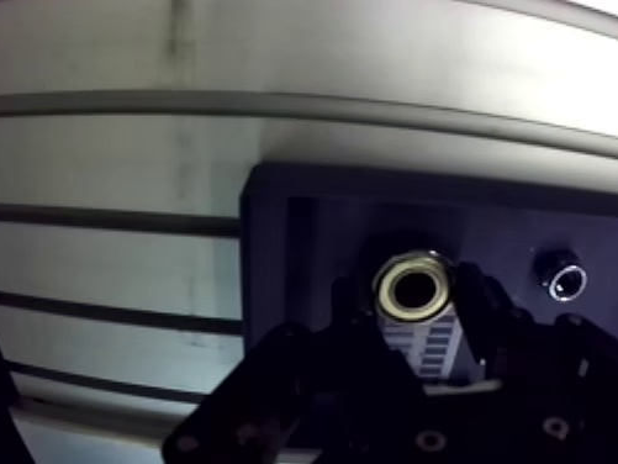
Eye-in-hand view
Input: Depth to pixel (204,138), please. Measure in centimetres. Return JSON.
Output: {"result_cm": 17.2}
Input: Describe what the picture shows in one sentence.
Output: Dark gripper fingers reach over a dark blue tray holding a brass-coloured ring-shaped part and a smaller silver-rimmed one, with a pale slatted surface behind.
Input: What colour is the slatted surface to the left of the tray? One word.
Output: White
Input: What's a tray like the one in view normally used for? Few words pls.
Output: Holding small parts
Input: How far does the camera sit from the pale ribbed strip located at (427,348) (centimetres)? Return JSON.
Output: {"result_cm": 20.4}
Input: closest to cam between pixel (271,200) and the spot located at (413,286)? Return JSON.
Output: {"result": "pixel (271,200)"}
